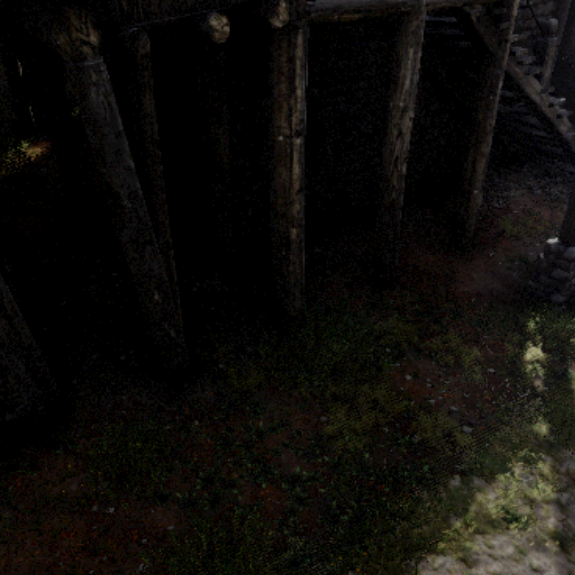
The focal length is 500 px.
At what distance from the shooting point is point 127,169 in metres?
5.98

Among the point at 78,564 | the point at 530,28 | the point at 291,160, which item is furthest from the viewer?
the point at 530,28

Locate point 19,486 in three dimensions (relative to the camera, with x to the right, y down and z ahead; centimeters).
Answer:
(-345, 256, 605)

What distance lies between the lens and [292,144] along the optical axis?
7.62 metres

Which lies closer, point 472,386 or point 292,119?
point 292,119

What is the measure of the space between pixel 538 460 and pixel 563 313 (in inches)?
128

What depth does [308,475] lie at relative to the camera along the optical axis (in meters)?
6.43

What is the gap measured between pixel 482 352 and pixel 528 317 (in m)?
1.41

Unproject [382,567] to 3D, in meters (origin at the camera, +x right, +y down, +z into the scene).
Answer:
(0.98, 3.00, 5.33)

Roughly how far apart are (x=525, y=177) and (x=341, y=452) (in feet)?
37.0

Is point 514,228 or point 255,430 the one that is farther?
point 514,228

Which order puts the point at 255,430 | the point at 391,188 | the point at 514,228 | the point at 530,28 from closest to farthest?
the point at 255,430
the point at 391,188
the point at 514,228
the point at 530,28

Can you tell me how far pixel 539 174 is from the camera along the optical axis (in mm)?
14932

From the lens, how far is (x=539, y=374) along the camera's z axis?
832 centimetres

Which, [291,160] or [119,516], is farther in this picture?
[291,160]

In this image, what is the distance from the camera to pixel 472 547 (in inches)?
222

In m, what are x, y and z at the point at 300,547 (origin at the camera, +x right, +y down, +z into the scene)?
(0.13, 2.98, 5.64)

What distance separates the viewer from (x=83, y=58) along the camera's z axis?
5.42m

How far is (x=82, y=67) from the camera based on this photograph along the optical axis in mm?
5310

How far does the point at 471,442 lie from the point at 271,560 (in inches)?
131

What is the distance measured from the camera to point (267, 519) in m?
5.91

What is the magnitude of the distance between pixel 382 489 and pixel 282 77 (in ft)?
18.7

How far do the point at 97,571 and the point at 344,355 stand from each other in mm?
4538
